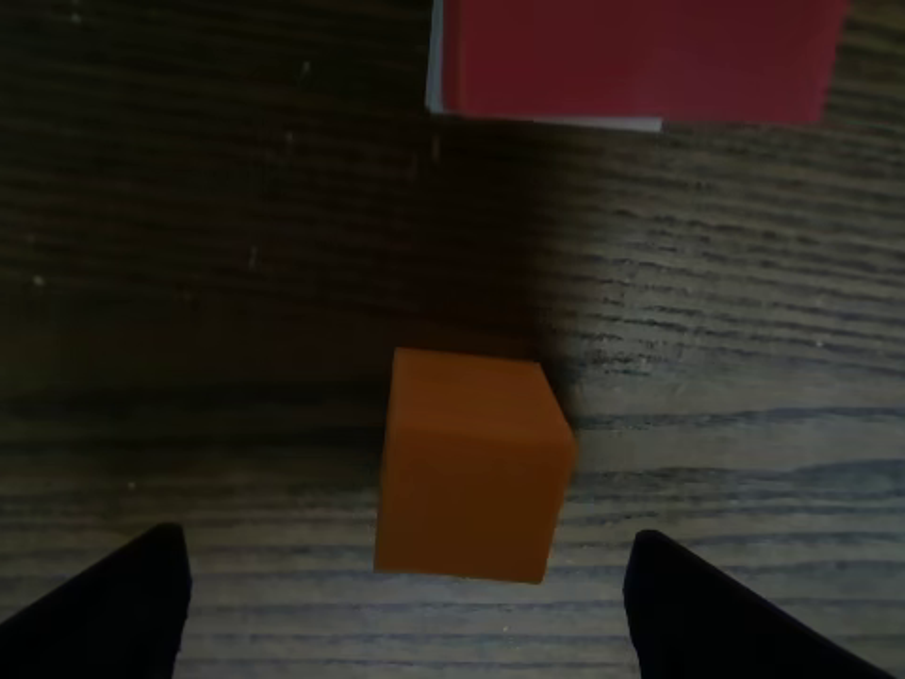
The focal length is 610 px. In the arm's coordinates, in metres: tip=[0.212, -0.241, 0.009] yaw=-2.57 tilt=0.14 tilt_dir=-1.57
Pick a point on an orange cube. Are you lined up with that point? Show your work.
Orange cube: at (474, 463)
Where the gripper would land: (401, 567)
Gap right in the image ≈ 0.010 m
Gap up in the image ≈ 0.022 m
Image right, in the arm's axes = (cos(yaw), sin(yaw)) = (cos(-2.57), sin(-2.57)) = (-0.841, -0.541)
Image up, in the arm's axes = (-sin(yaw), cos(yaw)) = (0.541, -0.841)
Move = gap right · image right + gap up · image up = 0.010 · (-0.841, -0.541) + 0.022 · (0.541, -0.841) = (0.003, -0.024) m
Target = tip + move = (0.212, -0.241) + (0.003, -0.024) = (0.215, -0.265) m
Length of the move = √(0.003² + (-0.024)²) = 0.024 m
Lined up (within 0.02 m)? 0.024 ≥ 0.02, so no
